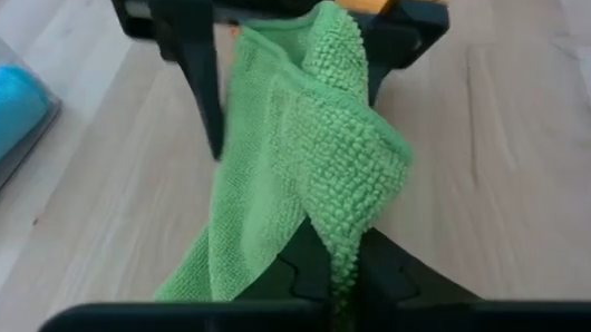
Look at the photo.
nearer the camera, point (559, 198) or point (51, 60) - Point (559, 198)
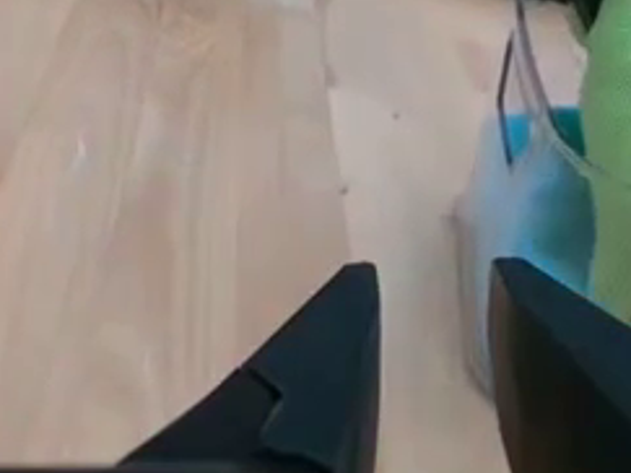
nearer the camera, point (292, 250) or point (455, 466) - Point (455, 466)
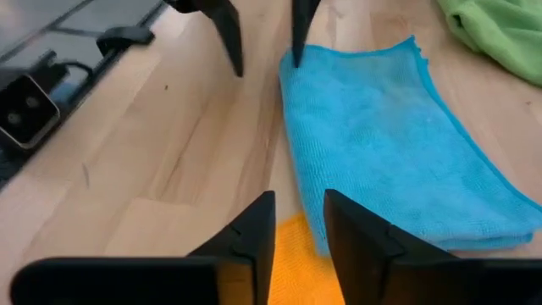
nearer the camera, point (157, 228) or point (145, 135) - Point (157, 228)
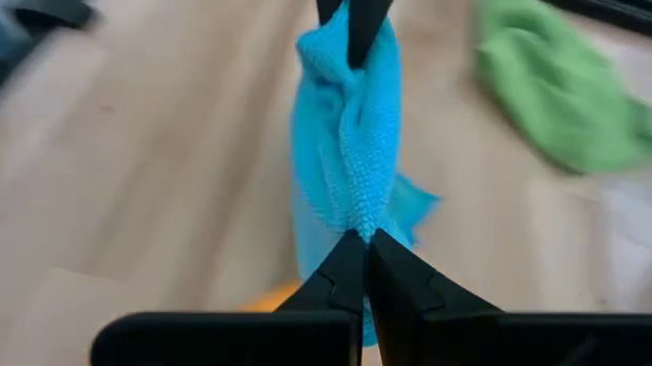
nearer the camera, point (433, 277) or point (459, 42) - Point (433, 277)
